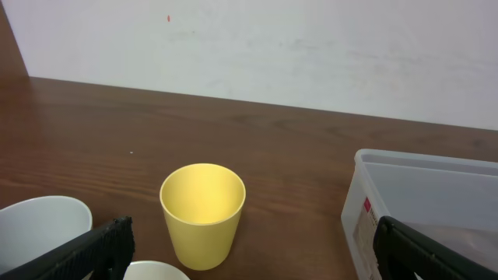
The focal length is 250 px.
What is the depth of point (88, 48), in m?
0.56
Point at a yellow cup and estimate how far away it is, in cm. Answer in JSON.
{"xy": [201, 214], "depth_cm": 27.8}
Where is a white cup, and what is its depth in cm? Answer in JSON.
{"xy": [39, 232], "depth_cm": 20.3}
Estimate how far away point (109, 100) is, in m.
0.54
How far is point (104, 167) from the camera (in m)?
0.36
